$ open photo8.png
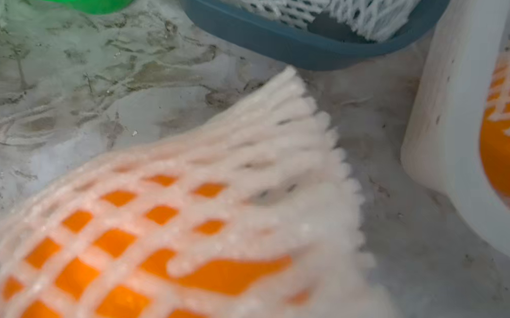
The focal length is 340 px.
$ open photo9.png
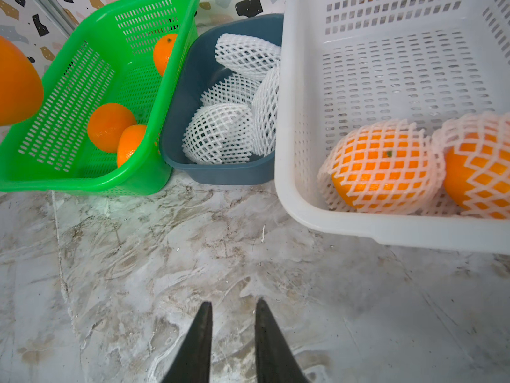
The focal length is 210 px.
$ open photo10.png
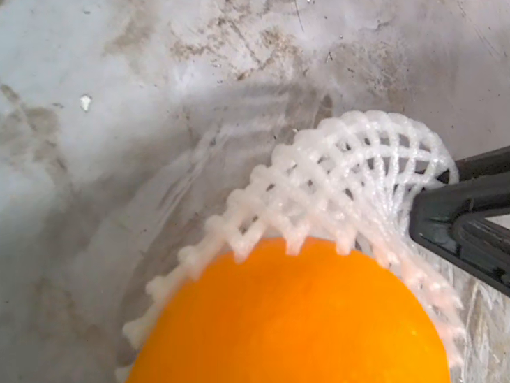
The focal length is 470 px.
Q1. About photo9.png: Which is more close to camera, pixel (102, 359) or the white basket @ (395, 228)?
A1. The white basket @ (395, 228).

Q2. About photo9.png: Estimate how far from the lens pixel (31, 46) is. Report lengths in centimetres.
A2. 49.5 centimeters.

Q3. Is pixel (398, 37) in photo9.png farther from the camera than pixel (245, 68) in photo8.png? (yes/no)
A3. Yes.

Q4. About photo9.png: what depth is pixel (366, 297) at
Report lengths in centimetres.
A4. 21.3 centimeters.

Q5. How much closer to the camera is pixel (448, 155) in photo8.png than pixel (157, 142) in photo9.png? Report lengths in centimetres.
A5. 9.8 centimeters.

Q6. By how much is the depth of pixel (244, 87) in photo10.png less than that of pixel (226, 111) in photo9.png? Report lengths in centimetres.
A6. 8.9 centimeters.

